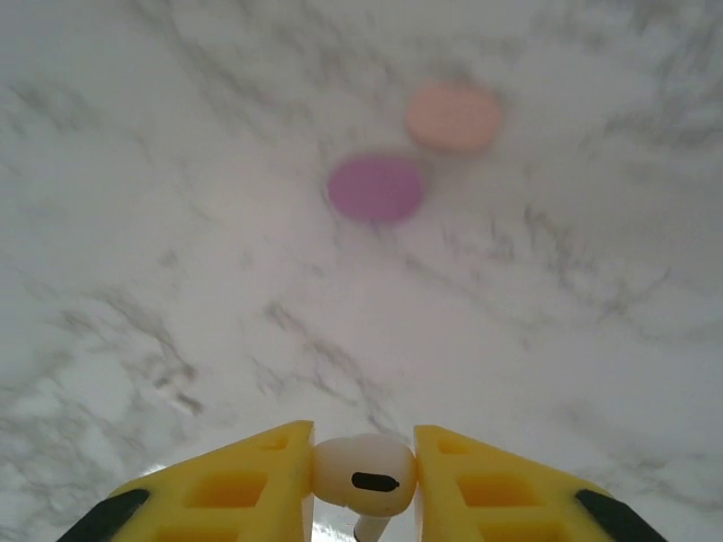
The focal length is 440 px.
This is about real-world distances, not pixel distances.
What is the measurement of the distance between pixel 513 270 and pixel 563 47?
0.522ft

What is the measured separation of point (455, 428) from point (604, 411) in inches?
3.58

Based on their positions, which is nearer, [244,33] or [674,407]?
[674,407]

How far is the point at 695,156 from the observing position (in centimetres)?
28.2

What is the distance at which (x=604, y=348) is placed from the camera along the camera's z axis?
0.272m

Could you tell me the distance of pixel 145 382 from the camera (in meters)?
0.299

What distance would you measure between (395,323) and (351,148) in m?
0.124

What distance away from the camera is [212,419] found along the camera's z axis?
11.44 inches

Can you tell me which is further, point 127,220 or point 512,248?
point 127,220

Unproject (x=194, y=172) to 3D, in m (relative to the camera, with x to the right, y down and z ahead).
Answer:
(-0.121, -0.071, 0.316)

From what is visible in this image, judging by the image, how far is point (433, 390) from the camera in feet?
0.916

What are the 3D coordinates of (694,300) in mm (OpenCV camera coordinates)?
(205, 19, 270)

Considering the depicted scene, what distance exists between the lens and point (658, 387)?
0.266 metres

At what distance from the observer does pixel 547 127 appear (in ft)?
0.966

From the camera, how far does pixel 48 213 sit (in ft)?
1.062

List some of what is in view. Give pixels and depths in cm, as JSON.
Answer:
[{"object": "small smooth white earbud", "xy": [362, 477], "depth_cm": 8.2}]

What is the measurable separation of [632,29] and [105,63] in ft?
1.258

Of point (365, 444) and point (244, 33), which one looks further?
point (244, 33)
